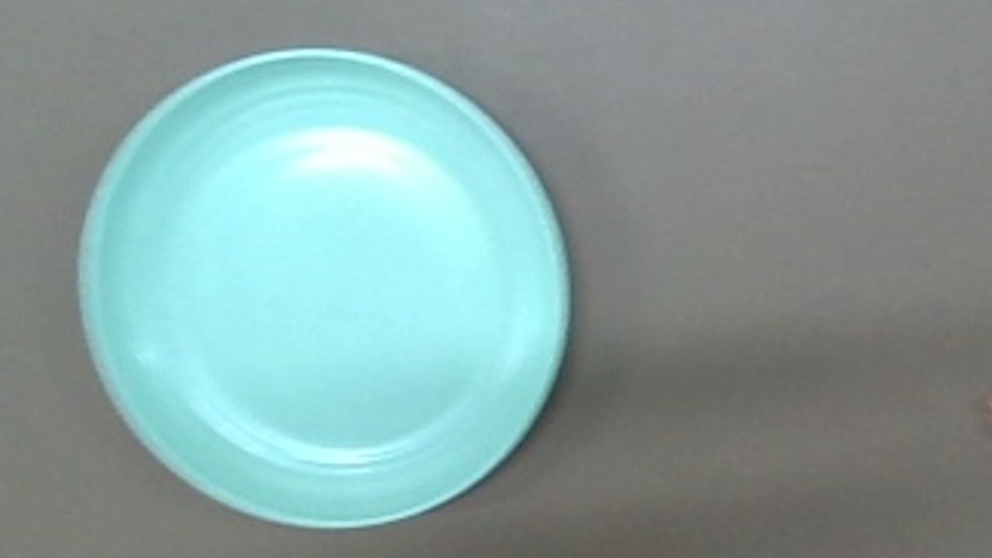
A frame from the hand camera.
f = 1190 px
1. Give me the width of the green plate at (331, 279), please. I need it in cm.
Maybe 19.9 cm.
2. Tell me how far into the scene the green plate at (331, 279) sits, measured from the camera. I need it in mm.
Approximately 502 mm.
